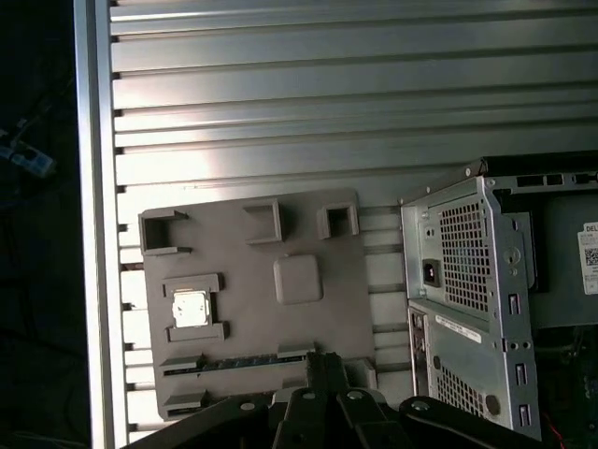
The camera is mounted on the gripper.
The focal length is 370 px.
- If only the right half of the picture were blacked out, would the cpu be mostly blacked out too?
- no
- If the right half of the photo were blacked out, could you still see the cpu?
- yes
